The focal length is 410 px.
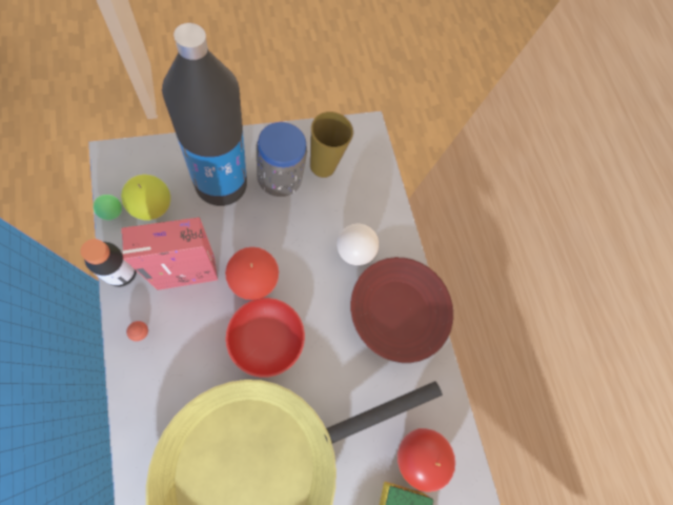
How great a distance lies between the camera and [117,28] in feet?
4.046

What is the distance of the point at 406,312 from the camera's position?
67.5cm

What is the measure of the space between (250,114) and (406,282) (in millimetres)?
1308

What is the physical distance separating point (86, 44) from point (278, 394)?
1825 mm

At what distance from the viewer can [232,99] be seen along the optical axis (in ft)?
1.553

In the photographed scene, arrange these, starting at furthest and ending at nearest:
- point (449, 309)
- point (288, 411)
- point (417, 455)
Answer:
point (449, 309) → point (288, 411) → point (417, 455)

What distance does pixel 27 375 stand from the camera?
86.1cm

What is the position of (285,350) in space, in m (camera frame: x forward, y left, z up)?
(0.622, 0.077, -0.148)

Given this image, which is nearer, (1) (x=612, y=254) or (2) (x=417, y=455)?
(2) (x=417, y=455)

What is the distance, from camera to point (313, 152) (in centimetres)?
66.1

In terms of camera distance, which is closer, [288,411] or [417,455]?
[417,455]

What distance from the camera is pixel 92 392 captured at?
116.9 centimetres

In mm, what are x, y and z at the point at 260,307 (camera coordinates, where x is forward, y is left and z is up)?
(626, 116, -84)

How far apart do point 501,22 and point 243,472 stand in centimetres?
237.3

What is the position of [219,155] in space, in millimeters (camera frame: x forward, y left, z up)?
(538, 154, 128)

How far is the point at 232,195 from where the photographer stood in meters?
0.661

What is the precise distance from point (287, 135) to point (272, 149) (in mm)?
34

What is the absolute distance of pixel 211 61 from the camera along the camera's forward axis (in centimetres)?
43.4

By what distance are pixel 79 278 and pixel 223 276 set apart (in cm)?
82.3

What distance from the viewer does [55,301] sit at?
104.1 centimetres

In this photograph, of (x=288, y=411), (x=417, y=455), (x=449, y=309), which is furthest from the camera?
(x=449, y=309)

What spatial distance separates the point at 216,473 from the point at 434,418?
0.327 meters
